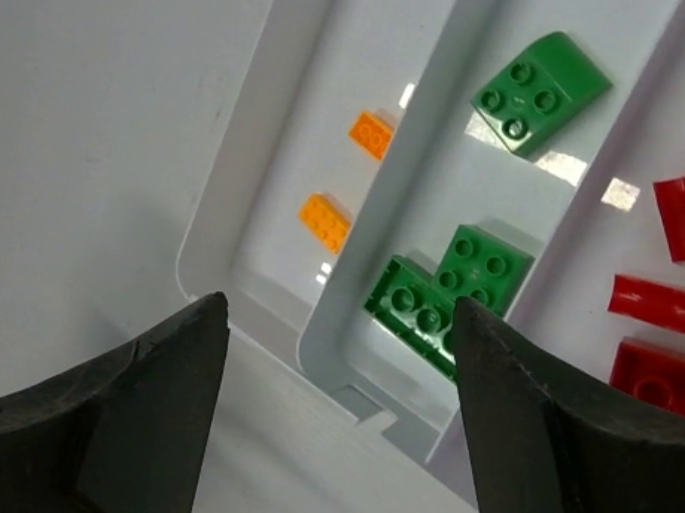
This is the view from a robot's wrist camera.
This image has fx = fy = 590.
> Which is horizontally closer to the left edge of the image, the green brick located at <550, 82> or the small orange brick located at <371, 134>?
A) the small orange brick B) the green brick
A
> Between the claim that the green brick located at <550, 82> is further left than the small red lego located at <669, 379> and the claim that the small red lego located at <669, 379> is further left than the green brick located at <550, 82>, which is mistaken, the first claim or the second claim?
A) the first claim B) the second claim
B
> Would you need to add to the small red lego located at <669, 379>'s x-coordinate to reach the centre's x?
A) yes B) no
B
